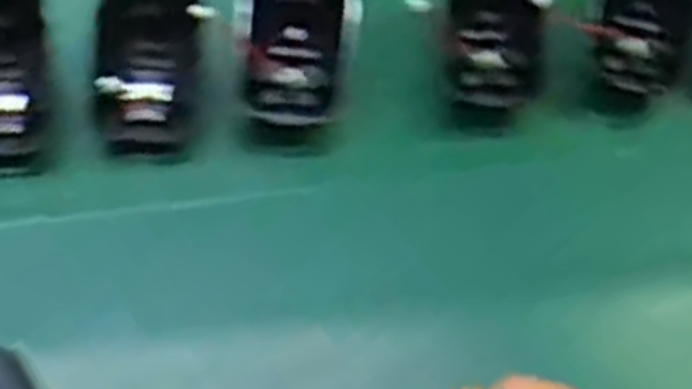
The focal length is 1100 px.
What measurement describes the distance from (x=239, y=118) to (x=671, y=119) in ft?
0.60

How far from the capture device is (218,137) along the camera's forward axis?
0.45m

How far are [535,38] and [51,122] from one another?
199 millimetres

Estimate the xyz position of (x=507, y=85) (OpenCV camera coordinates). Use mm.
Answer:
(66, -45, 458)

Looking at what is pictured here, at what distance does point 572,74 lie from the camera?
455 mm

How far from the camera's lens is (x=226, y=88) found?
44.3 cm

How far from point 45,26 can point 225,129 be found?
0.08 meters

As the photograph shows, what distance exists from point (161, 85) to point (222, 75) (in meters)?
0.03

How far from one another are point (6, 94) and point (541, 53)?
21.7 cm

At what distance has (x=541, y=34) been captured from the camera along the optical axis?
452 mm

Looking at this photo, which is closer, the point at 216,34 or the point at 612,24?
the point at 216,34

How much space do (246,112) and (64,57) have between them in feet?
0.25

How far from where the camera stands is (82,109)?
43.5 cm

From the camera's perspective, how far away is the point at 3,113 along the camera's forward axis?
0.43 metres

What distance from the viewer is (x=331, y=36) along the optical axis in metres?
0.46

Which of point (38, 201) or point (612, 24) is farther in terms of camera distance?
point (612, 24)

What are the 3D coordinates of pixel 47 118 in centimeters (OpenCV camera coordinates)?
(-12.0, -3.1, 43.5)

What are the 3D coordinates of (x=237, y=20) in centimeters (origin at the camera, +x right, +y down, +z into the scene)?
(-4.3, -7.0, 43.9)

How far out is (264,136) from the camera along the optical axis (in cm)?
45.2

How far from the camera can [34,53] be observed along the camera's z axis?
43.6 cm
